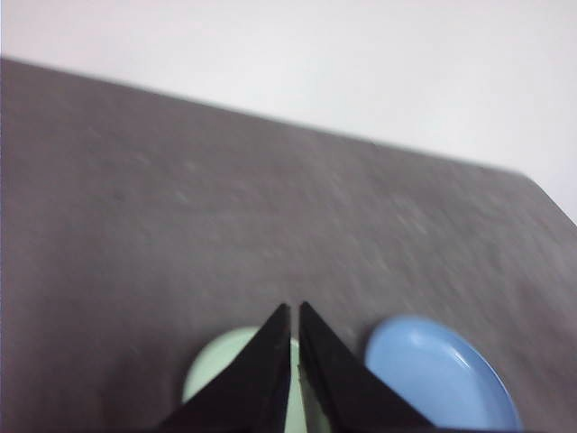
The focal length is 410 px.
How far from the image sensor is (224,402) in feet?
0.24

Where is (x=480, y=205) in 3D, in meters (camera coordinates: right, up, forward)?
(0.413, 0.026, 0.914)

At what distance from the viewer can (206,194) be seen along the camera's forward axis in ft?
1.89

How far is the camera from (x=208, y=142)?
2.193ft

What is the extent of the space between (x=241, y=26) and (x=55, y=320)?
0.52m

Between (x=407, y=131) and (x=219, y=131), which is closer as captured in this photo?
(x=219, y=131)

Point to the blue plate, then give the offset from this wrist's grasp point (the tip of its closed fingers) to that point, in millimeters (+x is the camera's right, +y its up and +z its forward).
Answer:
(442, 380), offset (179, -170, 380)

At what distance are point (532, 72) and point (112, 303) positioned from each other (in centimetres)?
93.1

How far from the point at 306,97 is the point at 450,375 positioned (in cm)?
54.7

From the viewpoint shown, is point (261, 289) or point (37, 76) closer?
point (261, 289)

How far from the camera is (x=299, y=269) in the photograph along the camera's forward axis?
21.46 inches

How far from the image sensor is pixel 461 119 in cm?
93.9

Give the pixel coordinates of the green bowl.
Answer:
(214, 370)

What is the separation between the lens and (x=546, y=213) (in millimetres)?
1034

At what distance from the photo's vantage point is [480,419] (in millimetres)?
481

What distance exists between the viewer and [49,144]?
1.716 ft

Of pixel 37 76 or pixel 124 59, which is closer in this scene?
pixel 37 76

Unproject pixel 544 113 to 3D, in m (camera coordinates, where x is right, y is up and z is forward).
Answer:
(0.590, 0.246, 0.976)

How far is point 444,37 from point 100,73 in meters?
0.62
